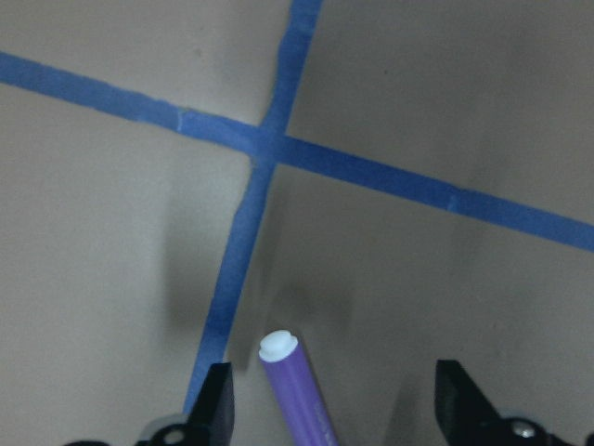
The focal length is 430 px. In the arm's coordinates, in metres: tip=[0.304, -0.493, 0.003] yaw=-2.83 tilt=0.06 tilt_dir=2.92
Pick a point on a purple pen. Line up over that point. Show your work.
Purple pen: pixel (298, 394)
Where the gripper would land: (329, 364)
Offset right in the picture ≈ -0.013 m
Offset up in the picture ≈ -0.007 m
Picture right, in the arm's axes = (cos(yaw), sin(yaw)) = (cos(-2.83), sin(-2.83)) = (-0.952, -0.307)
Picture up, in the arm's axes = (-sin(yaw), cos(yaw)) = (0.307, -0.952)
Move = offset right × picture right + offset up × picture up = -0.013 × (-0.952, -0.307) + (-0.007) × (0.307, -0.952) = (0.010, 0.011) m
Target = tip + move = (0.304, -0.493) + (0.010, 0.011) = (0.314, -0.482) m
Length of the move = √(0.010² + 0.011²) = 0.015 m
Lined up already (within 0.02 m)? 0.015 < 0.02, so yes
